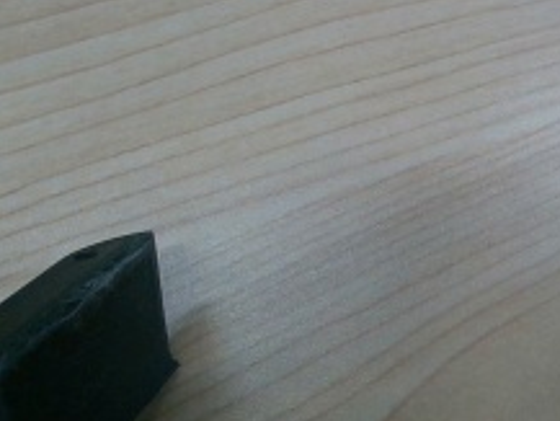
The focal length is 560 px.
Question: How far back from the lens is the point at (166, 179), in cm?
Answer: approximately 12.8 cm

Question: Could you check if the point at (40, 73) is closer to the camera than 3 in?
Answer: no

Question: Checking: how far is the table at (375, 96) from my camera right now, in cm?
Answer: approximately 13.1 cm

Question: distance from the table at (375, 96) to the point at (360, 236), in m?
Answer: approximately 0.036 m

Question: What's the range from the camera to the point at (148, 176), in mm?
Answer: approximately 129 mm

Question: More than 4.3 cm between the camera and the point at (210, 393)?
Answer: yes

